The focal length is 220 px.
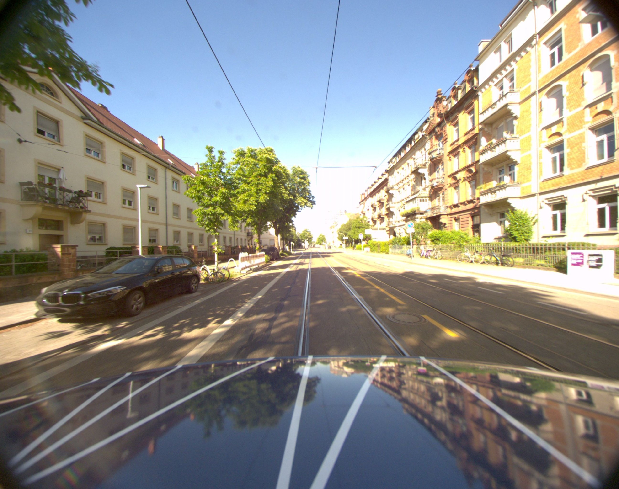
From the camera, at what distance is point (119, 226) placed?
1712 cm

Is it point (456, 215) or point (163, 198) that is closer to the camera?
point (163, 198)

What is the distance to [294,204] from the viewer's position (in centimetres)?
3143

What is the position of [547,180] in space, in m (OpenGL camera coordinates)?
(16.84, 4.73, -15.48)

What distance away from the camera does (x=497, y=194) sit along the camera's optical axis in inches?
724

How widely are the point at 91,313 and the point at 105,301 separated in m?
0.32

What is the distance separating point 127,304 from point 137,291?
375 millimetres

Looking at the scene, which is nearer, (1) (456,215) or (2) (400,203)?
(1) (456,215)

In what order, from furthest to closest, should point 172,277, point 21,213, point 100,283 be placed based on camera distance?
point 21,213
point 172,277
point 100,283

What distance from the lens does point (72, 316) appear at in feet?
14.2

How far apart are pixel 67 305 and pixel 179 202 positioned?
77.6 ft

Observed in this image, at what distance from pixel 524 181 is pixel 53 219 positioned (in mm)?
32267

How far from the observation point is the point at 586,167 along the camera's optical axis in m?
13.2

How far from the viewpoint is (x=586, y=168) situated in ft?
43.5

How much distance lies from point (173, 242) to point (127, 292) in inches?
840

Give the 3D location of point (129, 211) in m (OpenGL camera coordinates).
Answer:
(-15.04, 2.91, -18.01)

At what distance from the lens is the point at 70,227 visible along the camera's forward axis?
536 inches

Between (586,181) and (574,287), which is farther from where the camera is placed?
(586,181)

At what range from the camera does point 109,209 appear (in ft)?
53.3

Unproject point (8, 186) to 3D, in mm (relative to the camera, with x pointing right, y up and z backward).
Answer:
(-15139, 3041, -10880)

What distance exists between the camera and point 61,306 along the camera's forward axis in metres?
4.40

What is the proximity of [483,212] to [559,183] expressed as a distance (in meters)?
6.46

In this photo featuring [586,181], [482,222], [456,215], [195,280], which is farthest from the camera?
[456,215]
